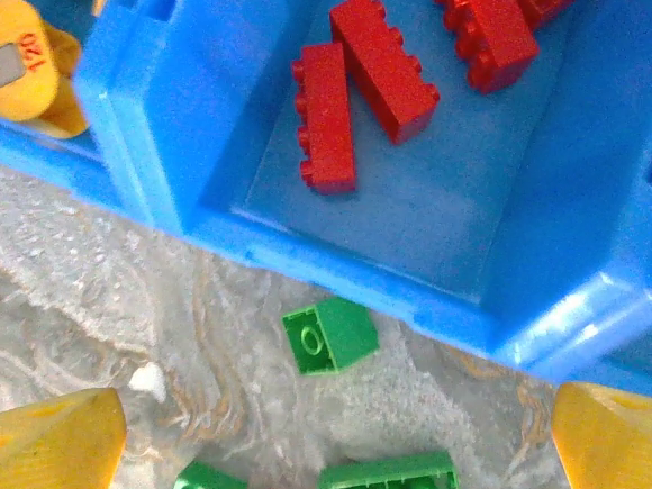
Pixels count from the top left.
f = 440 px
Pixel column 114, row 102 is at a depth of 5 inches.
Looking through the camera, pixel column 269, row 77 is about 8 inches away.
From the lens, pixel column 411, row 343 is about 9 inches away.
Seen from the camera, pixel column 142, row 456 lies at a depth of 9 inches.
Of pixel column 599, row 61 and pixel column 73, row 224, the one nearer the lens is pixel column 599, row 61.
The distance separating pixel column 73, row 224 and pixel column 114, row 102 is roughly 6 inches.
Between pixel column 142, row 456 and pixel column 269, row 77, the distance is 8 inches.
Seen from the camera, pixel column 443, row 137 lies at a depth of 9 inches.
